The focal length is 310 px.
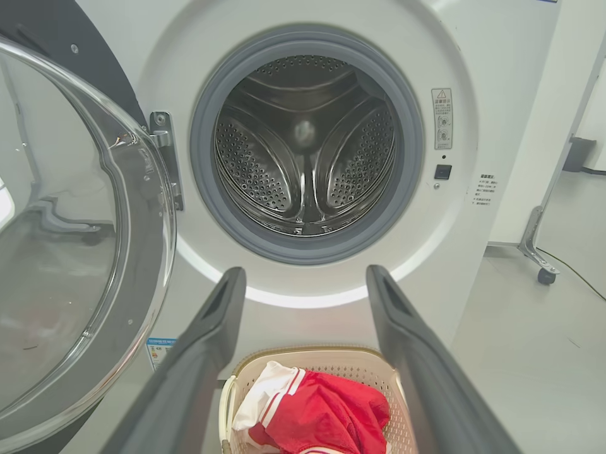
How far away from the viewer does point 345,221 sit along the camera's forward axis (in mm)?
436

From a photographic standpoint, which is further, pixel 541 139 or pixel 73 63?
pixel 541 139

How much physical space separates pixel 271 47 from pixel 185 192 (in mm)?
192

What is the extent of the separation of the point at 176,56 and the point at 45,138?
165 millimetres

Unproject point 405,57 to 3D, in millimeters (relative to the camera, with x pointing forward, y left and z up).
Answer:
(319, -107, 178)

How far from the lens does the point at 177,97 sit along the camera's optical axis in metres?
0.33

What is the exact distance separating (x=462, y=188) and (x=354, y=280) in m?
0.19

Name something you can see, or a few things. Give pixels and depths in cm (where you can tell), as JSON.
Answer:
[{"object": "drum", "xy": [306, 152]}, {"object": "door", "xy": [22, 239], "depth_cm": 20.8}]

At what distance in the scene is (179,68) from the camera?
0.32 metres

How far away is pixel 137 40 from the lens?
0.944 feet

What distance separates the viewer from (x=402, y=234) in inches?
16.59

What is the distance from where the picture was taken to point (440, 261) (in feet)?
1.40

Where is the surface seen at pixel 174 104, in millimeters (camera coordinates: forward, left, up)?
(331, 139, 132)

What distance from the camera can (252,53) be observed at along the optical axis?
309mm

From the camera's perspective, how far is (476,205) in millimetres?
390

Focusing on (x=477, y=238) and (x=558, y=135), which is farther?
(x=558, y=135)

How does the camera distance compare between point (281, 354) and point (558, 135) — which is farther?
point (558, 135)

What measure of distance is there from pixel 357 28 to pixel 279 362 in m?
0.46
